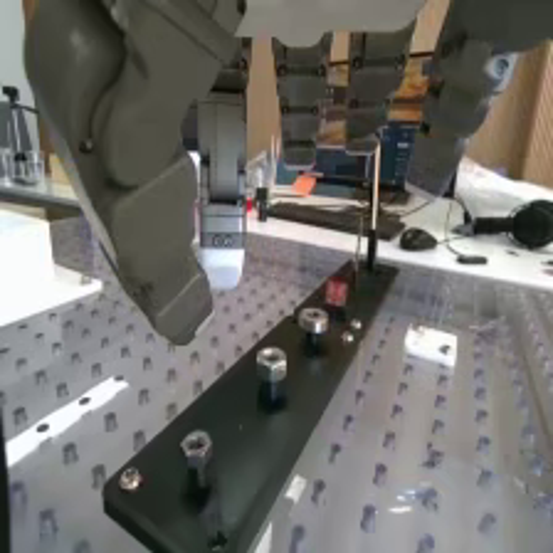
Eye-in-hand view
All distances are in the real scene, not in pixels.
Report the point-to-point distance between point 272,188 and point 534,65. 1.93 meters.
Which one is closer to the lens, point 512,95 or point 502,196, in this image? Point 502,196.
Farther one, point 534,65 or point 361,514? Point 534,65.
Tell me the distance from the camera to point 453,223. 1.14 meters.
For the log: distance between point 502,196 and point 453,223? 0.18 meters.
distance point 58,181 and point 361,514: 1.89 meters.
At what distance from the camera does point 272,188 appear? 1.60 meters.
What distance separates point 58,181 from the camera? 1.63 meters.
